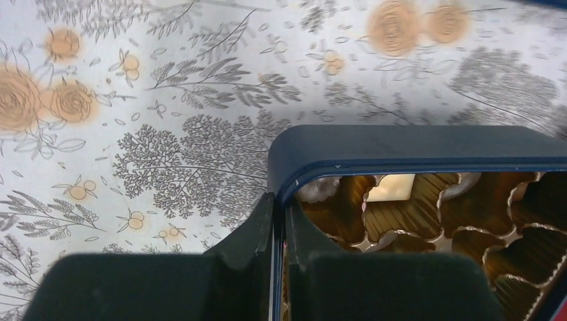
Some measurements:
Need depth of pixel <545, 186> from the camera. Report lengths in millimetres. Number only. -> 166
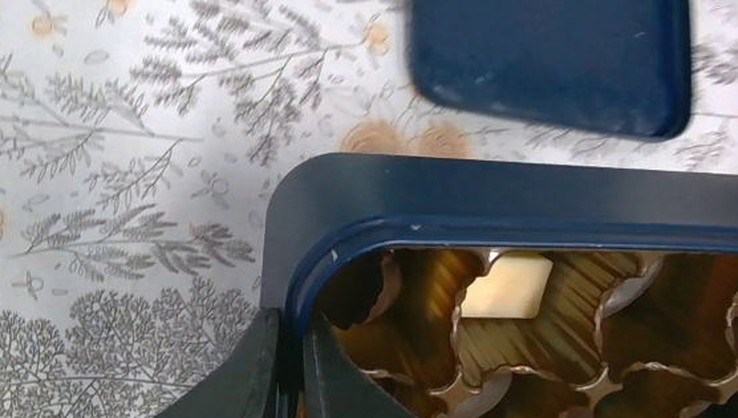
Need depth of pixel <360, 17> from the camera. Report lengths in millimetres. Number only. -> 326
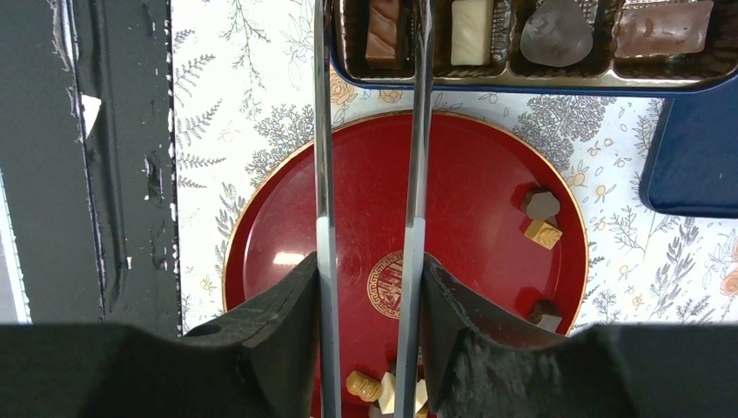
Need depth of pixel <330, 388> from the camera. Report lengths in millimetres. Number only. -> 120
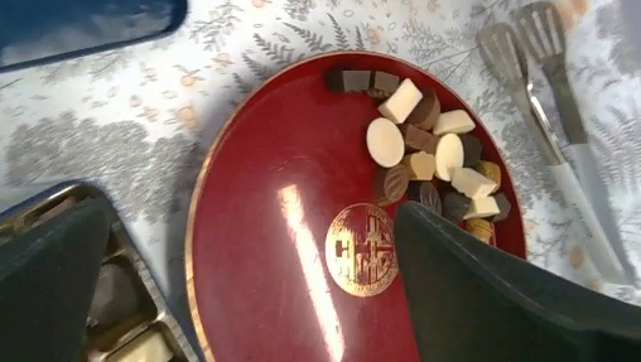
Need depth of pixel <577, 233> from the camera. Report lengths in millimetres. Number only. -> 566
